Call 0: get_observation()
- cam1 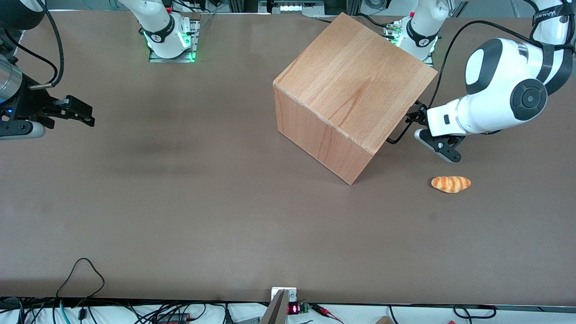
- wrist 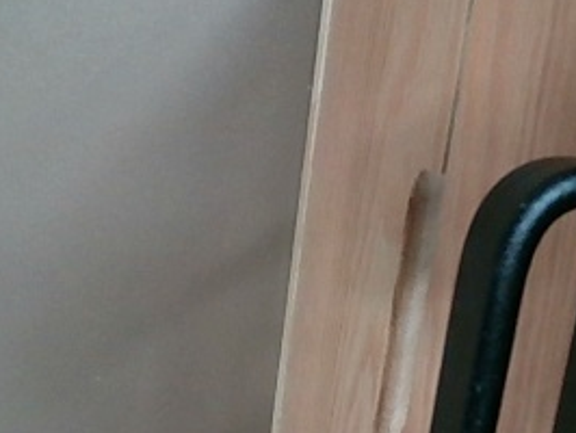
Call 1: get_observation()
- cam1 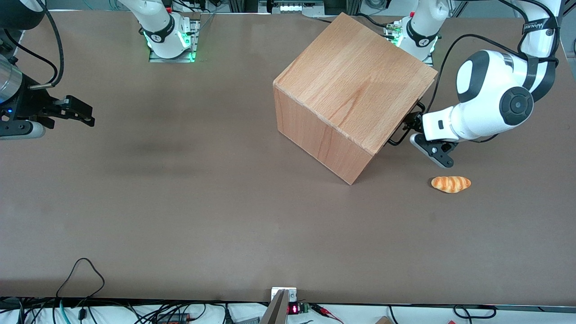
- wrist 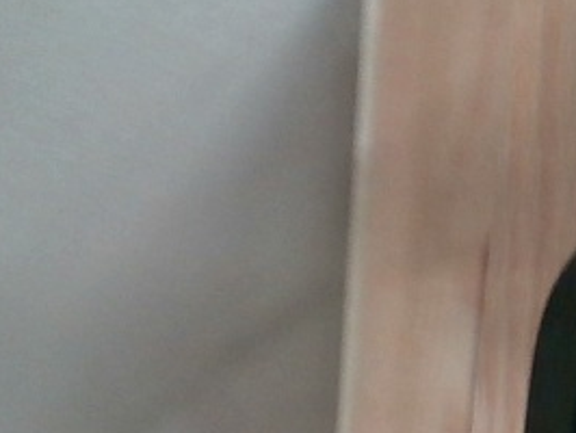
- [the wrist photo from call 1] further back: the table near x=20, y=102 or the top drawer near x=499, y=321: The table
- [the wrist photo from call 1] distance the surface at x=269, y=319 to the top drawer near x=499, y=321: 15.8 centimetres
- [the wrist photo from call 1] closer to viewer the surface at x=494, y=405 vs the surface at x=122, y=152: The surface at x=494, y=405
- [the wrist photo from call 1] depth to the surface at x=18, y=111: 33.7 centimetres
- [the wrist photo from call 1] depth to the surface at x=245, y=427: 36.8 centimetres
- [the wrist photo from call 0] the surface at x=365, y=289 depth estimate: 29.6 centimetres
